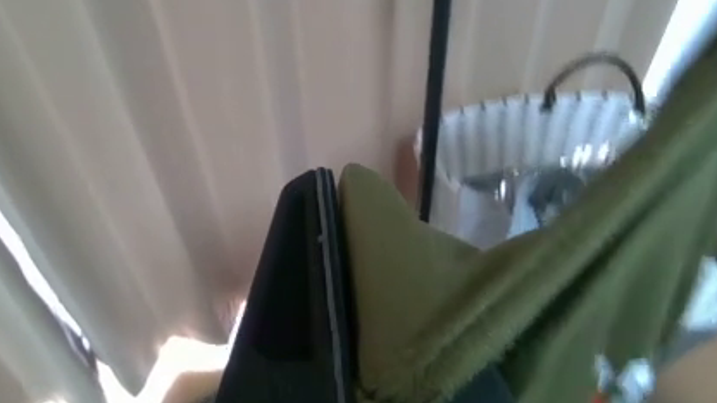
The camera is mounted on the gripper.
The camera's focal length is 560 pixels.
Which is the more distant of point x=416, y=81 and point x=159, y=100?
1: point x=416, y=81 2: point x=159, y=100
Answer: 1: point x=416, y=81
Which has the lower depth value, point x=286, y=66 or point x=500, y=42?
1: point x=500, y=42 2: point x=286, y=66
Answer: 2: point x=286, y=66
How much is the distance from point x=416, y=81 to point x=500, y=42?
1: 176 mm 2: 105 mm 3: 62 mm 4: 295 mm
Answer: 1: 176 mm
Looking at this photo, what's the depth of point x=664, y=0?
1: 628 mm 2: 167 mm 3: 324 mm 4: 1217 mm
Answer: 4: 1217 mm
Please report the distance between the lens and point x=119, y=312.
1: 897 mm 2: 1653 mm 3: 3045 mm
Answer: 1: 897 mm
